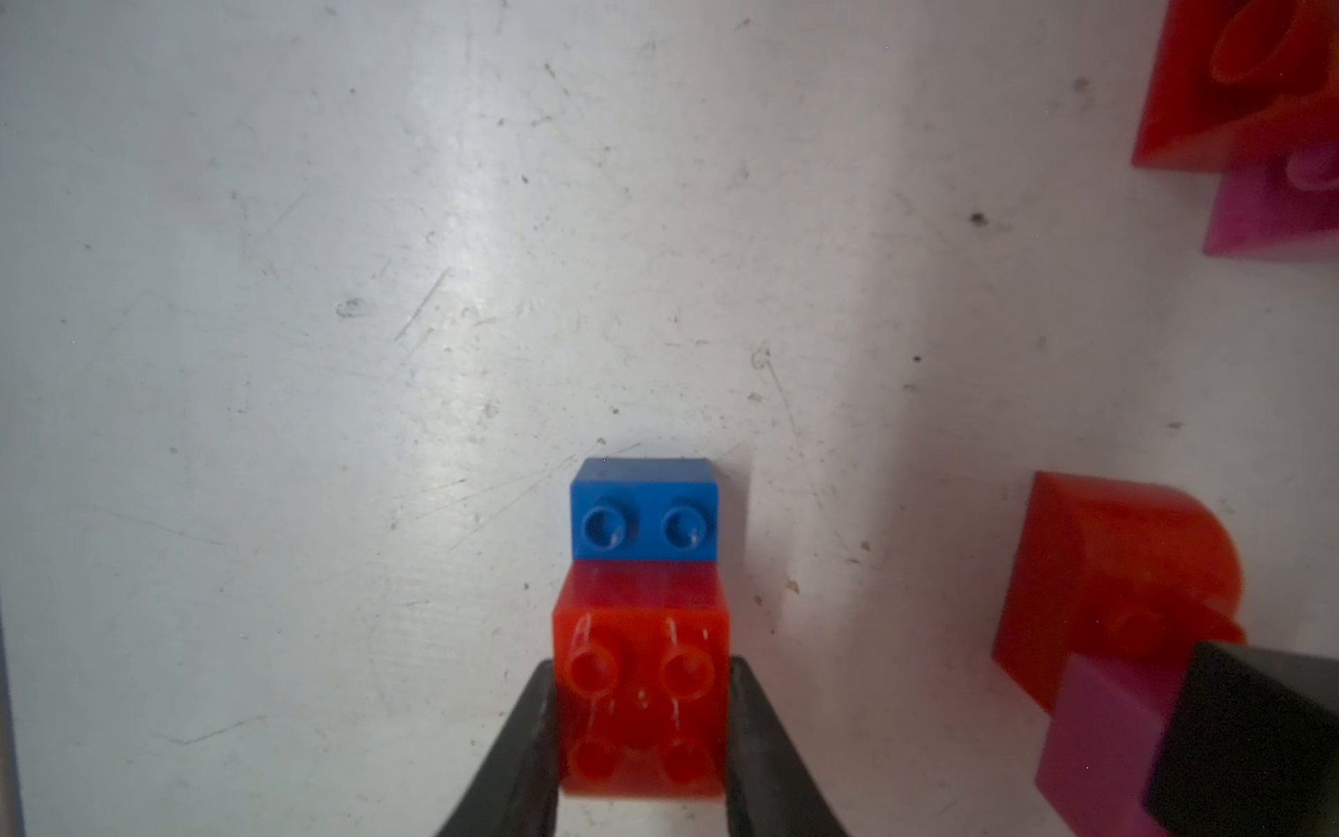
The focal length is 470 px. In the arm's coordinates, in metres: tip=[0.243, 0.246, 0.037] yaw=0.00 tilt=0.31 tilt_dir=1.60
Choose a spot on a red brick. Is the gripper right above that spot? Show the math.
Red brick: pixel (641, 696)
Where the gripper would land: (651, 685)
Gap right in the image ≈ -0.001 m
Gap up in the image ≈ 0.006 m (measured in the arm's xy plane; from this camera angle, the point appears below the landing spot)
Image right, in the arm's axes = (cos(yaw), sin(yaw)) = (cos(0.00), sin(0.00)) = (1.000, 0.000)
Image up, in the arm's axes = (-sin(yaw), cos(yaw)) = (0.000, 1.000)
Move = gap right * image right + gap up * image up = -0.001 * (1.000, 0.000) + 0.006 * (0.000, 1.000) = (-0.001, 0.006) m
New position = tip + move = (0.243, 0.246) + (-0.001, 0.006) = (0.242, 0.252) m
Length of the move = sqrt((-0.001)^2 + 0.006^2) = 0.006 m
Lined up (within 0.02 m)? 0.006 < 0.02, so yes
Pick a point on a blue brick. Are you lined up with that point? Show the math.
Blue brick: pixel (645, 514)
Where the gripper would land: (651, 685)
Gap right in the image ≈ -0.001 m
Gap up in the image ≈ 0.030 m
Image right, in the arm's axes = (cos(yaw), sin(yaw)) = (cos(0.00), sin(0.00)) = (1.000, 0.000)
Image up, in the arm's axes = (-sin(yaw), cos(yaw)) = (0.000, 1.000)
Move = gap right * image right + gap up * image up = -0.001 * (1.000, 0.000) + 0.030 * (0.000, 1.000) = (-0.001, 0.030) m
New position = tip + move = (0.243, 0.246) + (-0.001, 0.030) = (0.242, 0.276) m
Length of the move = sqrt((-0.001)^2 + 0.030^2) = 0.030 m
Lined up (within 0.02 m)? 0.030 >= 0.02, so no
